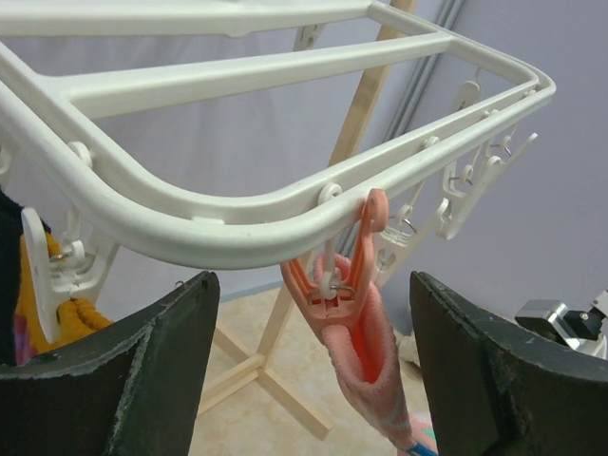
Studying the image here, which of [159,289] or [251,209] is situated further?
[159,289]

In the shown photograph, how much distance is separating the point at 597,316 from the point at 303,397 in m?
0.40

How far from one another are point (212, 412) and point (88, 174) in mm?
494

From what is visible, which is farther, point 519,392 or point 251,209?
point 251,209

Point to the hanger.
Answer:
(188, 233)

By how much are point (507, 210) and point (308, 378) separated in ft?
1.59

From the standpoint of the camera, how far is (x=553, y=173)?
714mm

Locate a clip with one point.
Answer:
(359, 252)

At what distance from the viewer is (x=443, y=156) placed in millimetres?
194

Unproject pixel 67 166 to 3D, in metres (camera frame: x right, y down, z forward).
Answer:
(-0.068, -0.018, 0.120)

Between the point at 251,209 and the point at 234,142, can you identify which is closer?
the point at 251,209

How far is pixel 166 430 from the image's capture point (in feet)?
0.33

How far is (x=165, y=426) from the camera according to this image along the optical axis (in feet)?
0.32

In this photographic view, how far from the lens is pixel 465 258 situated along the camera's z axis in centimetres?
83.1

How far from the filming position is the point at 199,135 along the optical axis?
562mm

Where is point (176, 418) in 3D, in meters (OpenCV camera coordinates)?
(-0.033, 0.049, 0.106)

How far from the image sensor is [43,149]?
12.3 centimetres

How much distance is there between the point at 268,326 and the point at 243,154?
0.26 metres

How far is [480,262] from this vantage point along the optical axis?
2.672ft
